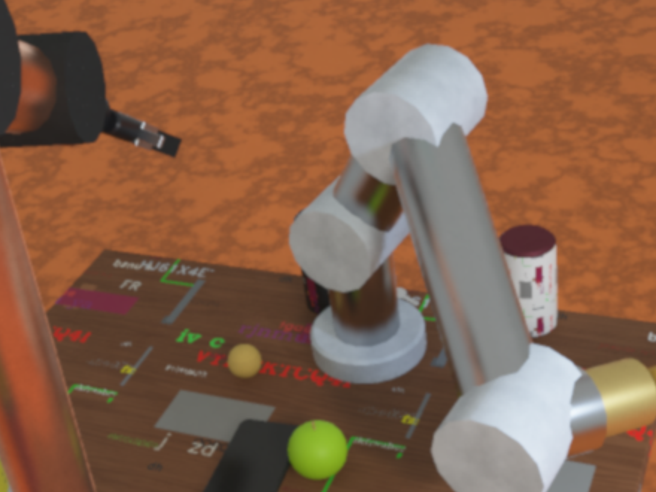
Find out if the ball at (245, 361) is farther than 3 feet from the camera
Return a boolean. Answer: true
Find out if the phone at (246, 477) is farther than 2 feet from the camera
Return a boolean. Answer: true
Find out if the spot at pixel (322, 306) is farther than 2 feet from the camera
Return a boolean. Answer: true
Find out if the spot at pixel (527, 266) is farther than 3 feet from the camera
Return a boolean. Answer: true
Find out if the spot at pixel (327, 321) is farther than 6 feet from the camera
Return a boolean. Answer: false
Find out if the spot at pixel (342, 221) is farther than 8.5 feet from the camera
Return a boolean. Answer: false
